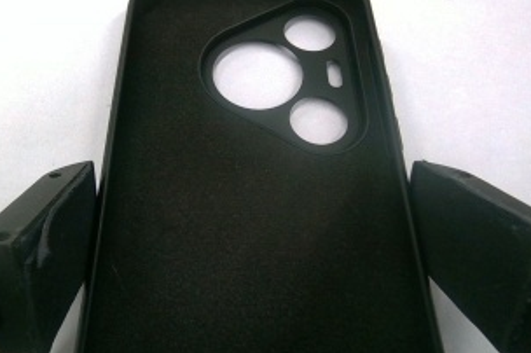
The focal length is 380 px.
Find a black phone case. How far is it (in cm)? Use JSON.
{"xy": [259, 287], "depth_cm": 8.0}
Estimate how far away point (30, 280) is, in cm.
6.1
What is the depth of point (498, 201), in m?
0.066
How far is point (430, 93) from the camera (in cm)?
12.1
